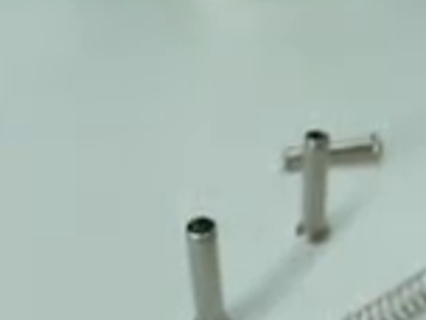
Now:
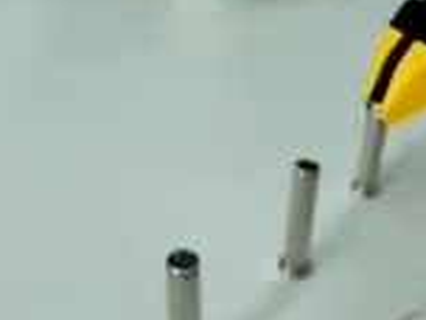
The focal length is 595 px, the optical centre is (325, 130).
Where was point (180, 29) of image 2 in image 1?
[201, 16]
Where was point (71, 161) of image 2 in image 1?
[100, 146]
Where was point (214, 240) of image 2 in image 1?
[236, 210]
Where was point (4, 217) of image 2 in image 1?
[39, 201]
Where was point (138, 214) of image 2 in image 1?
[165, 191]
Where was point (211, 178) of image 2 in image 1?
[233, 154]
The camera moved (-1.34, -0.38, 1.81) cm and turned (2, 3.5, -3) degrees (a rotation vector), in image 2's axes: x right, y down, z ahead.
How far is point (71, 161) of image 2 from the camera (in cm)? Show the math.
In image 1: (100, 146)
Lens distortion: too large to triangulate
Depth by eye ≈ 32.9 cm
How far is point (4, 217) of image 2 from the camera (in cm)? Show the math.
In image 1: (39, 201)
Lens distortion: too large to triangulate
Depth by eye ≈ 27.5 cm
